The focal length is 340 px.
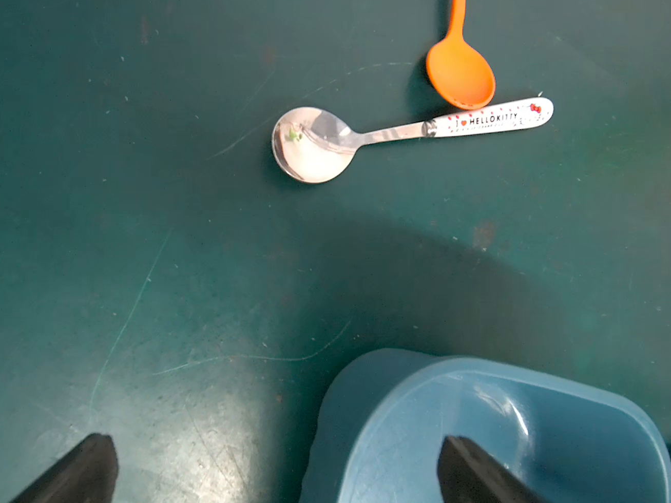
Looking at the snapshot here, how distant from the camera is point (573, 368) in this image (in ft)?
0.819

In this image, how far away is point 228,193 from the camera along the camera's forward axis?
172 millimetres

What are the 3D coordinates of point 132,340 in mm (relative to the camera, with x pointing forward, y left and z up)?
(153, 99, -41)

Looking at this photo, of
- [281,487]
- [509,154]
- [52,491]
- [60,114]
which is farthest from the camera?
[509,154]

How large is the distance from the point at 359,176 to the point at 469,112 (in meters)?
0.072

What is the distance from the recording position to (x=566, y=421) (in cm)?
20.4

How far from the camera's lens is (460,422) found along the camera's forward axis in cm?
21.2

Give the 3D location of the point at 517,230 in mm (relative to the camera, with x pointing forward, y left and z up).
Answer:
(236, -110, 12)

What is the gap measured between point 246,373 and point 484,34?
0.769 feet

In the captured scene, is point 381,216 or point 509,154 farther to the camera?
point 509,154

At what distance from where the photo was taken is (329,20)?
0.195m

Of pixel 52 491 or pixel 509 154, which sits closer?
pixel 52 491

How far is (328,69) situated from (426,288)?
0.128 meters

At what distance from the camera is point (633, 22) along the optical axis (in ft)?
0.902

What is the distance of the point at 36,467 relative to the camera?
0.448 feet

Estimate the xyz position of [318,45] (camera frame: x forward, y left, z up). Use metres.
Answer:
(0.192, 0.011, 0.105)

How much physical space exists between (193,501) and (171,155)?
0.164 metres

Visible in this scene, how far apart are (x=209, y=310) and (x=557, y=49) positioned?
0.265 metres

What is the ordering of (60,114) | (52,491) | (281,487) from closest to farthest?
(52,491), (60,114), (281,487)

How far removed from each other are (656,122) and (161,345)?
349 millimetres

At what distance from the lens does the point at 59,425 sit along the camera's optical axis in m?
0.140

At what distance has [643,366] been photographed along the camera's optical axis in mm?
271

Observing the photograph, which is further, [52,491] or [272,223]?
[272,223]
